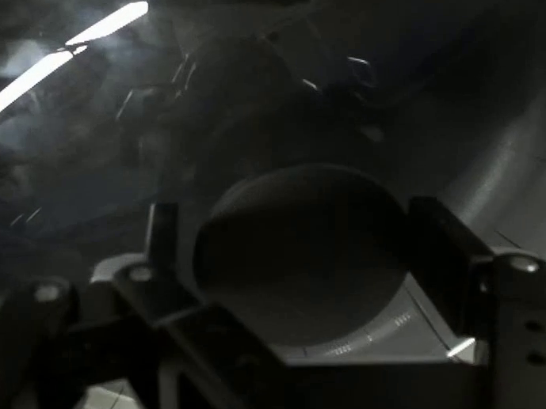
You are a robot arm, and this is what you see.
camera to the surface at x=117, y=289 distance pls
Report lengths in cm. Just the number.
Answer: 11.4
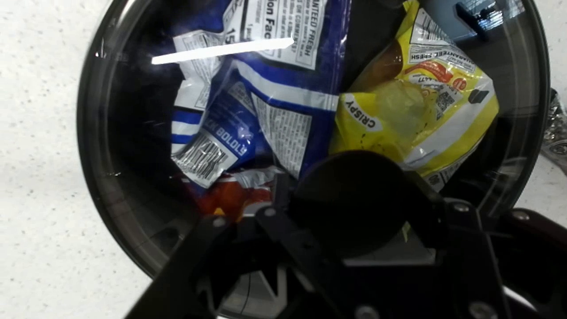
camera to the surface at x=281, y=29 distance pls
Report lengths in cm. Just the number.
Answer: 15.7
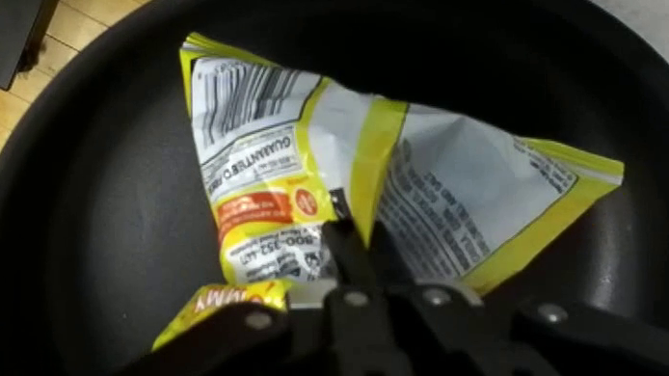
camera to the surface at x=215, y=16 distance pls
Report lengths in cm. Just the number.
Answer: 23.3
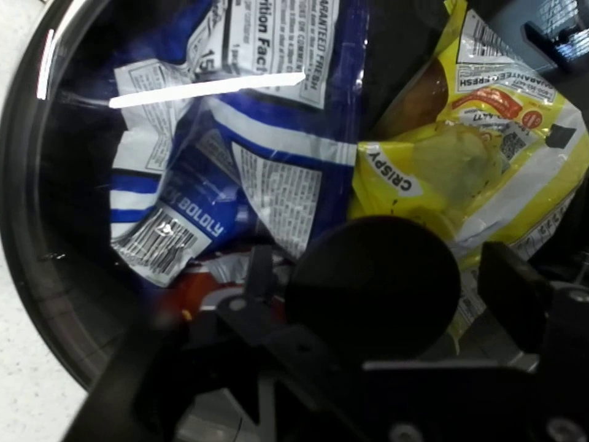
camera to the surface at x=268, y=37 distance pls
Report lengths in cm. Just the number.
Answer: 14.9
